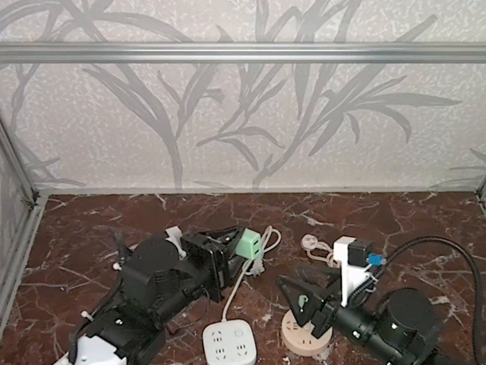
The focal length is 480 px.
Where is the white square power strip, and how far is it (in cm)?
(230, 345), 93.5 cm
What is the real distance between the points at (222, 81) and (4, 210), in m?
0.62
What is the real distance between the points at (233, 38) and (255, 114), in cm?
19.3
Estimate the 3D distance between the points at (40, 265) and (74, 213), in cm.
16.5
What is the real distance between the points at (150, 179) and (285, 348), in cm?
57.5
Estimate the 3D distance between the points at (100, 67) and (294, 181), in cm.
55.1
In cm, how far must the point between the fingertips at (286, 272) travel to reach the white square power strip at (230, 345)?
26.5
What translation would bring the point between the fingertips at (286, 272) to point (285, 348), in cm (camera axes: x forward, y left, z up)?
21.6, -1.9, -17.0
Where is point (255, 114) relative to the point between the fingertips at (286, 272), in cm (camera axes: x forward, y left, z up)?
37.5, 3.6, 33.9
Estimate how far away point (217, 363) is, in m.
0.92
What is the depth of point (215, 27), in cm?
95.1
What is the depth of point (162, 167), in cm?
122.5
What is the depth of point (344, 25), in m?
0.95
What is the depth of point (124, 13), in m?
0.93
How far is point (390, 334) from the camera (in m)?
0.60
